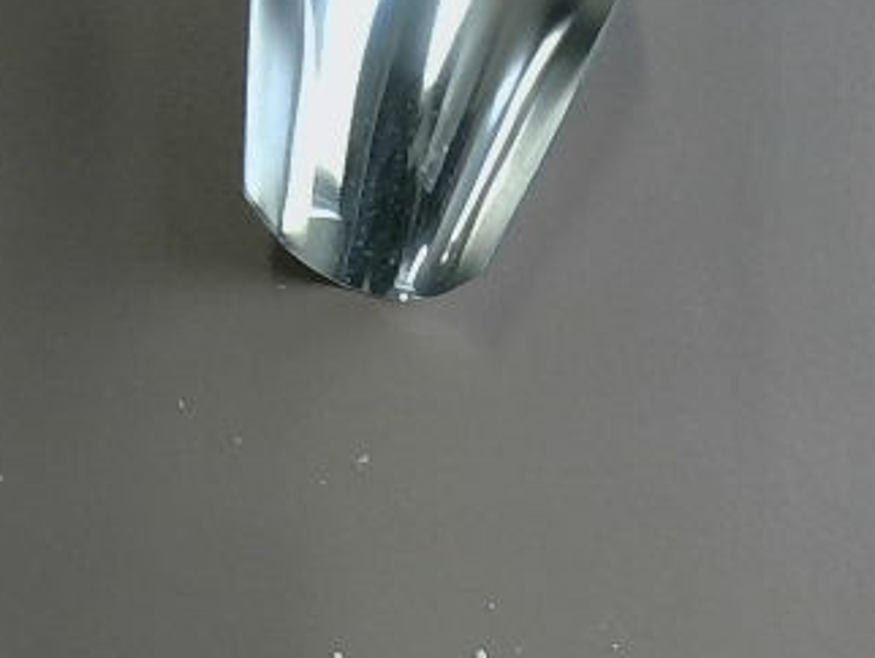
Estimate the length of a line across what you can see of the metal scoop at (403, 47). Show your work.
Actual size: about 8.7 cm
Edge pixels: (250, 39), (589, 58)
Size in the image = sqrt((589 - 250)^2 + (58 - 39)^2) = 340 px
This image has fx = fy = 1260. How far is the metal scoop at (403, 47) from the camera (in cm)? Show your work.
Distance = focal length * actual size / size in the image = 1260 * 8.7 / 340 = 32.2 cm
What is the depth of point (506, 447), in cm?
35.3
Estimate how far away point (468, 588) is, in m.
0.351
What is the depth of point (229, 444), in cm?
35.1
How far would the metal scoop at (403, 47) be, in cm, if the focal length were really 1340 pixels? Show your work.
Distance = focal length * actual size / size in the image = 1340 * 8.7 / 340 = 34.3 cm
